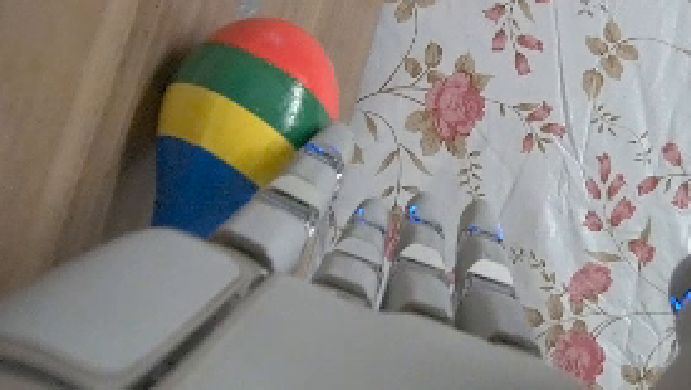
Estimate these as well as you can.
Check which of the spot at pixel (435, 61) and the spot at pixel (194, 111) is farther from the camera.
spot at pixel (435, 61)

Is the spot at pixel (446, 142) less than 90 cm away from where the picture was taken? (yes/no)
yes

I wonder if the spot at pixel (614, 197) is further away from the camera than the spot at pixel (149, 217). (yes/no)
yes

